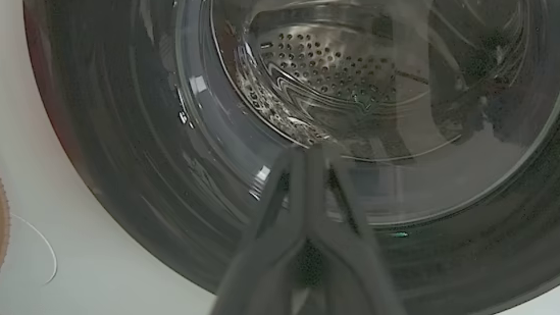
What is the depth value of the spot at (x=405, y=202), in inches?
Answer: 16.3 in.
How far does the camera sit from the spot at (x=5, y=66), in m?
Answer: 0.395 m.
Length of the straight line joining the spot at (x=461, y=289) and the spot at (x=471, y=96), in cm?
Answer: 15.0 cm.
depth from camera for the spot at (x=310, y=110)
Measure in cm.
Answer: 41.8 cm.
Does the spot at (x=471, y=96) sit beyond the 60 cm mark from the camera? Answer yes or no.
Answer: No.
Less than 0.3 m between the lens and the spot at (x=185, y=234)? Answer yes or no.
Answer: No.
